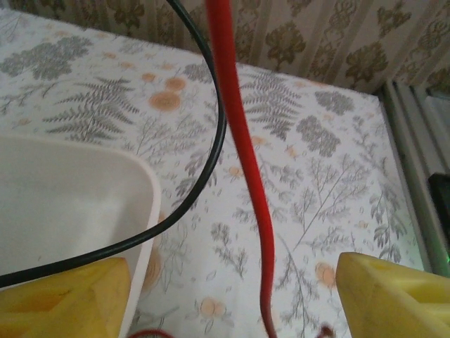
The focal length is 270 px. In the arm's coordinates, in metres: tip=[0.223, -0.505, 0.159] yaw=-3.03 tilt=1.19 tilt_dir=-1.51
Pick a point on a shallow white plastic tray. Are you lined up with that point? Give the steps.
Shallow white plastic tray: pixel (74, 198)
Going straight down, the gripper lands: below the image
Offset right in the image ~ -0.126 m
Offset up in the image ~ 0.107 m
Image right, in the arm's axes = (cos(yaw), sin(yaw)) = (cos(-3.03), sin(-3.03)) = (-0.994, -0.111)
Image up, in the arm's axes = (-sin(yaw), cos(yaw)) = (0.111, -0.994)
Move = offset right * image right + offset up * image up = -0.126 * (-0.994, -0.111) + 0.107 * (0.111, -0.994) = (0.137, -0.092) m
Goal = tip + move = (0.223, -0.505) + (0.137, -0.092) = (0.360, -0.597) m
Distance to move = sqrt(0.137**2 + (-0.092)**2) = 0.165 m
Lined up (within 0.02 m)? 0.165 >= 0.02, so no
